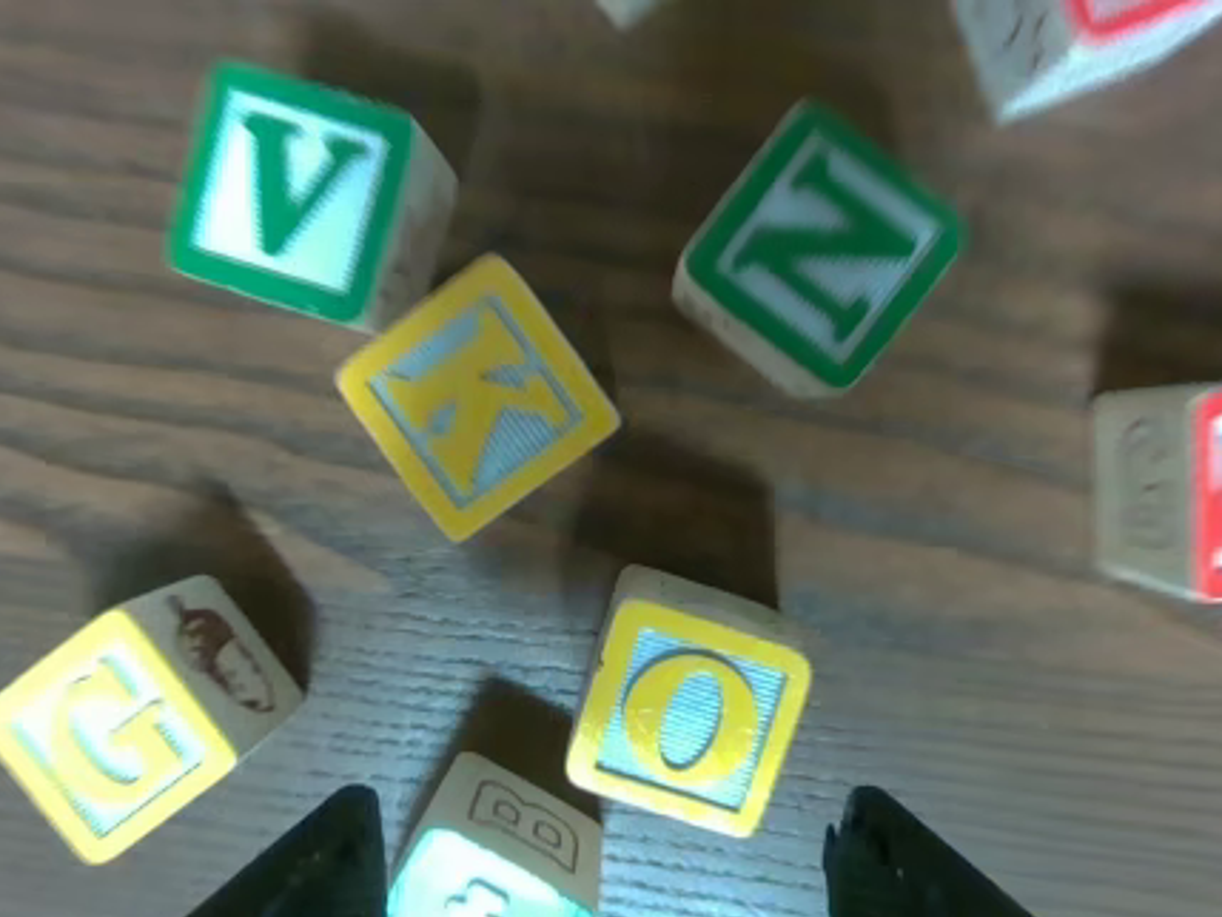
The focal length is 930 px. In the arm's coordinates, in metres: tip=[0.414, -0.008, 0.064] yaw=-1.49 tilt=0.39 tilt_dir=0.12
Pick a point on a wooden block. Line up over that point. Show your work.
Wooden block: pixel (696, 693)
Going straight down, the gripper lands at: (597, 726)
Gap right in the picture ≈ 0.014 m
Gap up in the picture ≈ 0.005 m
Picture right, in the arm's axes = (cos(yaw), sin(yaw)) = (cos(-1.49), sin(-1.49)) = (0.081, -0.997)
Picture up, in the arm's axes = (-sin(yaw), cos(yaw)) = (0.997, 0.081)
Move = gap right × picture right + gap up × picture up = 0.014 × (0.081, -0.997) + 0.005 × (0.997, 0.081) = (0.006, -0.014) m
New position = tip + move = (0.414, -0.008) + (0.006, -0.014) = (0.420, -0.022) m
Length of the move = √(0.006² + (-0.014)²) = 0.015 m
Lined up to begin with (within 0.02 m)? 0.015 < 0.02, so yes
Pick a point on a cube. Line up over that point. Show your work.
Cube: pixel (323, 186)
Going straight down, the gripper lands at: (597, 726)
Gap right in the picture ≈ -0.039 m
Gap up in the picture ≈ 0.076 m
Picture right, in the arm's axes = (cos(yaw), sin(yaw)) = (cos(-1.49), sin(-1.49)) = (0.081, -0.997)
Picture up, in the arm's axes = (-sin(yaw), cos(yaw)) = (0.997, 0.081)
Move = gap right × picture right + gap up × picture up = -0.039 × (0.081, -0.997) + 0.076 × (0.997, 0.081) = (0.073, 0.045) m
New position = tip + move = (0.414, -0.008) + (0.073, 0.045) = (0.487, 0.037) m
Length of the move = √(0.073² + 0.045²) = 0.086 m
Lined up to begin with (within 0.02 m)? 0.086 ≥ 0.02, so no
